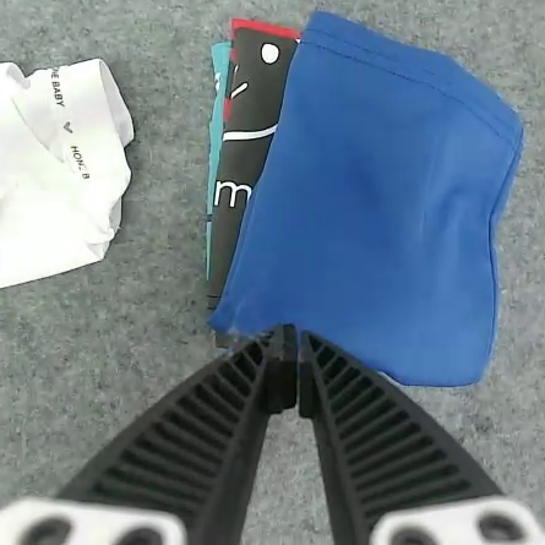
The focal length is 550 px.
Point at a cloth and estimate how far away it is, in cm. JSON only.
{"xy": [366, 251], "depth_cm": 27.6}
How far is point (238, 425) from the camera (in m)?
0.096
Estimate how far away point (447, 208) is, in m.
0.294
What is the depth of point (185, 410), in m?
0.099
